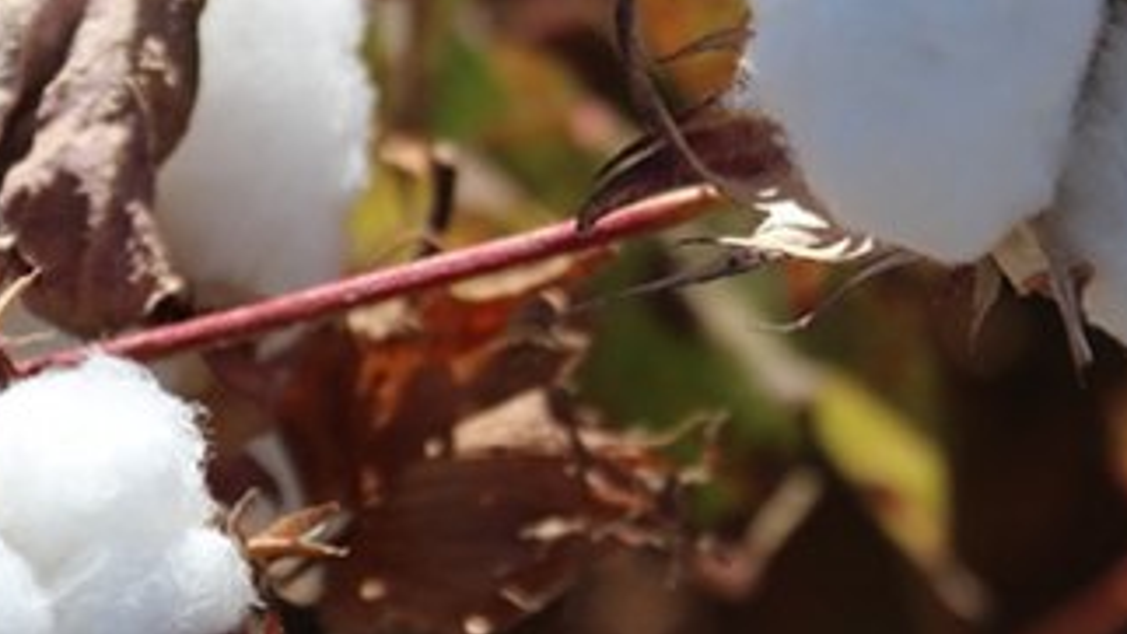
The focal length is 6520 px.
- Give me the depth of the dried plant debris at (29, 75).
- 579 mm.
- please estimate depth for the branch at (397, 278)
- 556 mm.
